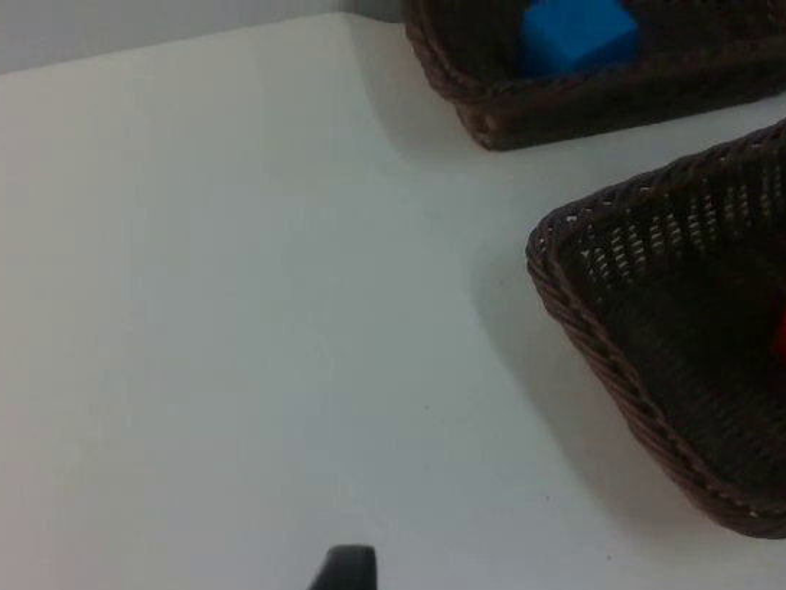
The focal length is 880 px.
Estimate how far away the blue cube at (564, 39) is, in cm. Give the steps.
Actual span ≈ 7.0 cm
Opposite edges: (519, 39), (638, 39)
Span in pixels = 638 - 519 = 119 px
Distance = focal length · actual span / span in pixels = 880 · 7.0 / 119 = 51.8 cm
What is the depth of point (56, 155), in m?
0.570
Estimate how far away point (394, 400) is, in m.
0.472
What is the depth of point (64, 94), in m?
0.600
